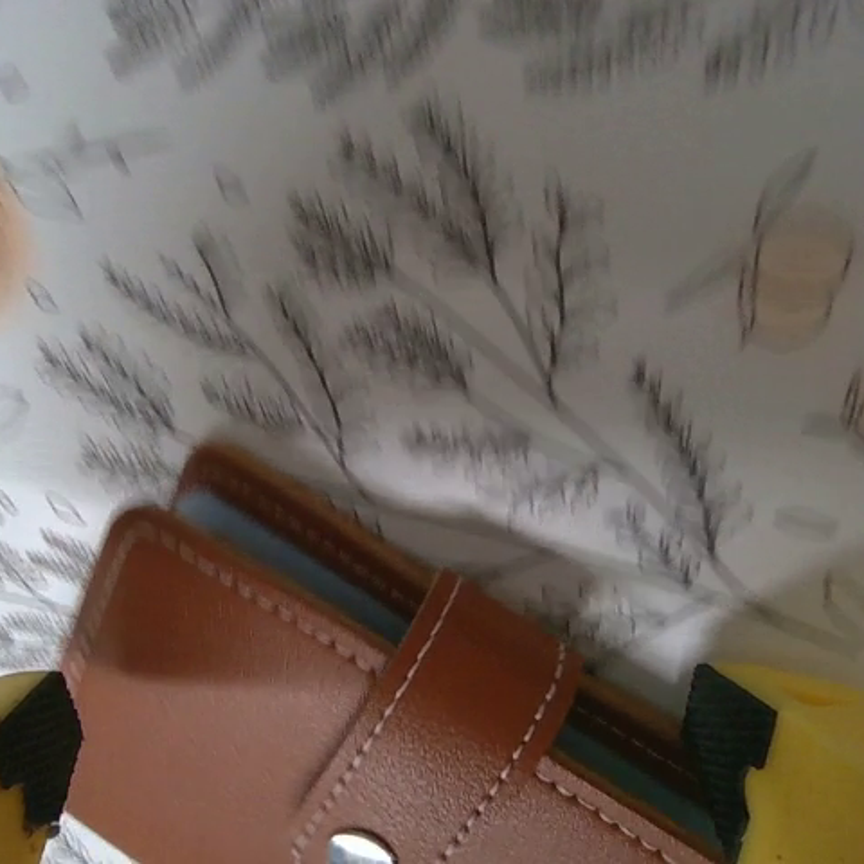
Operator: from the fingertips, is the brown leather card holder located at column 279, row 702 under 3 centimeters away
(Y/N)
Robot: Y
